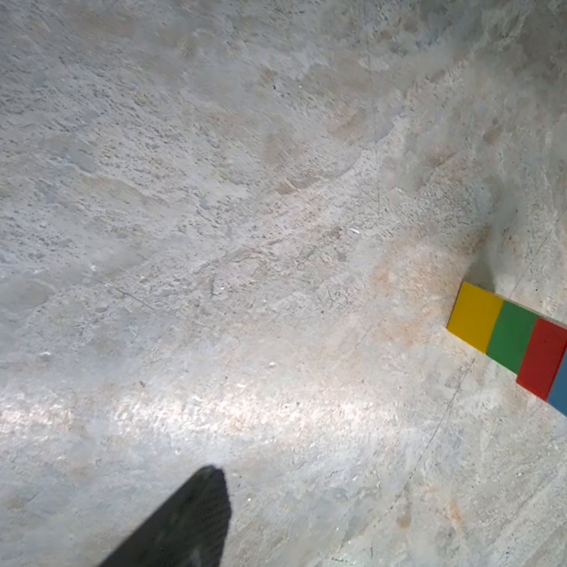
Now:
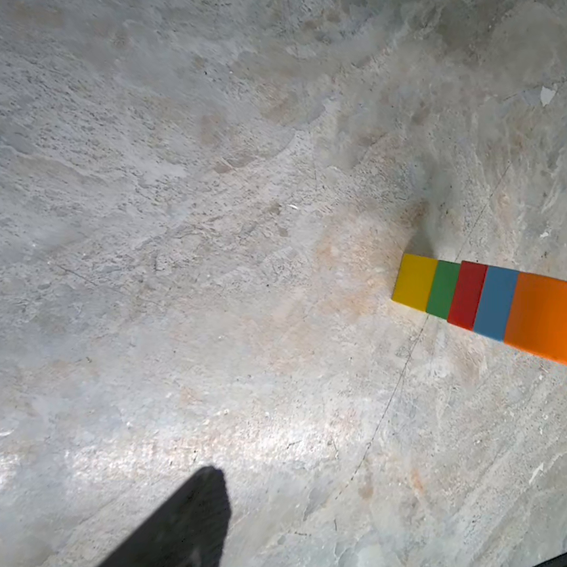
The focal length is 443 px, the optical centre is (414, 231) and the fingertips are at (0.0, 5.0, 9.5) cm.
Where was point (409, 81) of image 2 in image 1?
[484, 96]
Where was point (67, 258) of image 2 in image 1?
[125, 280]
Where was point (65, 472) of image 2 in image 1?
[115, 494]
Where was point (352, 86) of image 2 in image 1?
[423, 101]
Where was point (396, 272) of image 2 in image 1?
[452, 300]
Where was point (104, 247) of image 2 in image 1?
[162, 270]
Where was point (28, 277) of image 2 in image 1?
[86, 300]
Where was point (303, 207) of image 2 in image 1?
[364, 230]
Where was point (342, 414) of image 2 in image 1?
[386, 444]
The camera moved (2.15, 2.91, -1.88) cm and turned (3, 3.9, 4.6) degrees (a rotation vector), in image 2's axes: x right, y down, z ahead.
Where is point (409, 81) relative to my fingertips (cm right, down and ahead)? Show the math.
Same point in image 1: (484, 96)
Lens distortion: small
With the camera's turn undone = (484, 96) rotated by (-3, -3.9, -4.6) degrees = (443, 118)
Parallax in y = 118 - 81 = 37 px
Pixels from centre = 118 - 231 = -113 px
Depth = (focal length · move down - pixels from centre · move ahead) / parallax = (443 · 2.91 - (-113) · (-1.88)) / 37 = (1289.13 - 212.44) / 37 = 1076.69 / 37 = 29.1 cm
Right of the camera ≈ -0.3 cm
Down from the camera ≈ -9.3 cm
Offset = (right, down, depth) - fingertips = (-0.3, -9.3, 29.1) - (0.0, 5.0, 9.5) = (-0.3, -14.3, 19.6) cm
Between the fingers? no
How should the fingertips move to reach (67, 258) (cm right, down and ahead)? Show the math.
Same point in image 1: (125, 280)
Lens distortion: small
With the camera's turn undone = (125, 280) rotated by (-3, -3.9, -4.6) degrees = (83, 332)
Parallax in y = 332 - 258 = 74 px
Pixels from centre = 332 - 231 = 101 px
Depth = (focal length · move down - pixels from centre · move ahead) / parallax = (443 · 2.91 - 101 · (-1.88)) / 74 = (1289.13 - (-189.88)) / 74 = 1479.01 / 74 = 20.0 cm
Right of the camera = (x - centre x) · depth / focal length = (67 - 414) · 20.0 / 443 = -15.7 cm
Down from the camera = (y - centre y) · depth / focal length = (258 - 231) · 20.0 / 443 = 1.2 cm
Offset = (right, down, depth) - fingertips = (-15.7, 1.2, 20.0) - (0.0, 5.0, 9.5) = (-15.7, -3.8, 10.5) cm
Between the fingers? no
